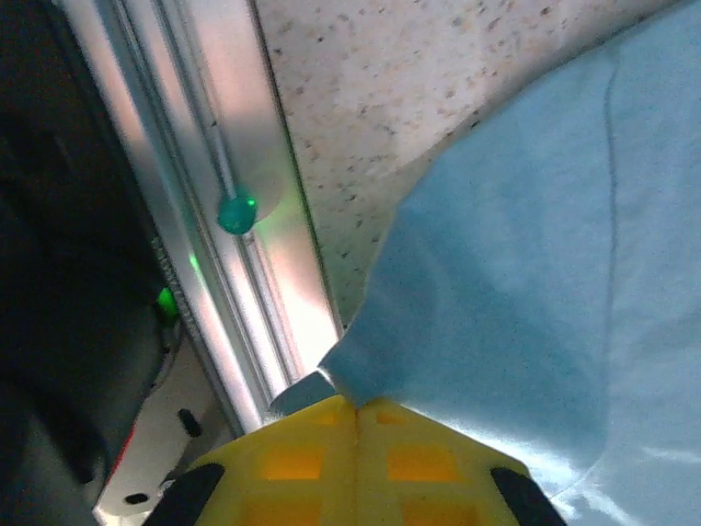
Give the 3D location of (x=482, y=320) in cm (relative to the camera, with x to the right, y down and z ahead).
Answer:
(4.7, 2.1, 15.3)

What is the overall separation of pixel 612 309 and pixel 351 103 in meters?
0.131

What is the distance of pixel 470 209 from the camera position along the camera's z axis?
15.0 centimetres

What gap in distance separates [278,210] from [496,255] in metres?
0.084

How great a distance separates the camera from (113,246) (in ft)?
0.456

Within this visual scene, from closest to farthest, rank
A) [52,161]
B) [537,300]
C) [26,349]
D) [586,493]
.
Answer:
[26,349] < [52,161] < [537,300] < [586,493]

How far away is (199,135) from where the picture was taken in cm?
15.4

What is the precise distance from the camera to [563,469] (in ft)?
0.574

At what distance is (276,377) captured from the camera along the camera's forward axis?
196mm

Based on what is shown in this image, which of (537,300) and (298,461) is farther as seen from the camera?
(537,300)

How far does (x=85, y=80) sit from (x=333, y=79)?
7.2 centimetres

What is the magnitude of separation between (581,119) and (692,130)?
4.0 cm

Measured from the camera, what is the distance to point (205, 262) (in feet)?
0.549

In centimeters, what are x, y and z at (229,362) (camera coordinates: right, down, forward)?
(-5.0, 4.1, 17.6)

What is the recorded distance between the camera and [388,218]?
15.7cm

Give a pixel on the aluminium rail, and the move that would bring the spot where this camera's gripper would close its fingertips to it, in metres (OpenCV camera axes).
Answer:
(248, 296), offset (-0.044, -0.020, 0.087)

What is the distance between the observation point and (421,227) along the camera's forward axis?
0.148 metres

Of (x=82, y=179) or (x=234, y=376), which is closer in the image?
(x=82, y=179)
